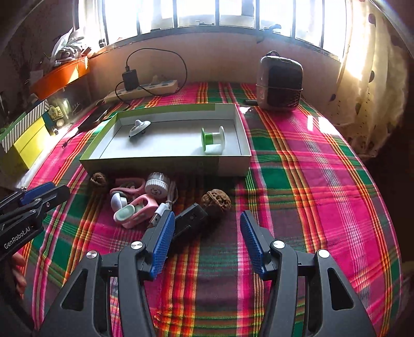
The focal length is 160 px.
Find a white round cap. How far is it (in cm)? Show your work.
Position in the image: (157, 182)
Edge pixels: (145, 183), (169, 188)
Apparent size = √((169 − 145)² + (188 − 183)²) = 25 px
Real size ≈ 2.6 cm
Depth = focal length × real size / apparent size = 160 × 2.6 / 25 = 16.6 cm
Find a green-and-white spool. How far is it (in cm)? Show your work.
Position in the image: (213, 138)
Edge pixels: (201, 139), (224, 137)
Apparent size = √((224 − 201)² + (139 − 137)²) = 23 px
Real size ≈ 3.2 cm
Depth = focal length × real size / apparent size = 160 × 3.2 / 23 = 22.3 cm
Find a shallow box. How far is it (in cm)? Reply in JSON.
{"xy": [165, 165], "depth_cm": 18.5}
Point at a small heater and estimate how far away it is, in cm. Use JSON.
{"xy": [280, 84], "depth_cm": 27.8}
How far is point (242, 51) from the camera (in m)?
0.415
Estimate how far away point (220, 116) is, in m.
0.287
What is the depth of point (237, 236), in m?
0.148
